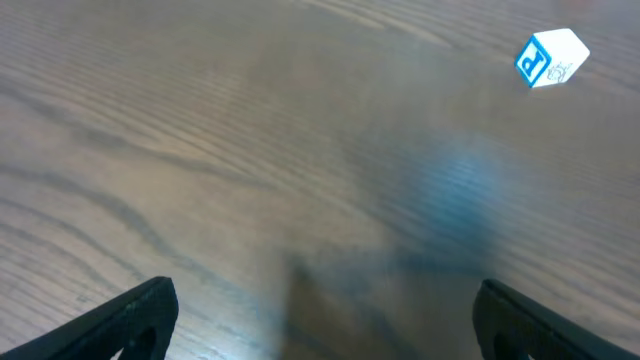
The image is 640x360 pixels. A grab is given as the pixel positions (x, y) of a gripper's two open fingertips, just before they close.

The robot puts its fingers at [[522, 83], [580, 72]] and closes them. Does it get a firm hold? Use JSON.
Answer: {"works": true}

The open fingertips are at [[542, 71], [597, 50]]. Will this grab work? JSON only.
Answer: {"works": false, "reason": "finger_hits_object"}

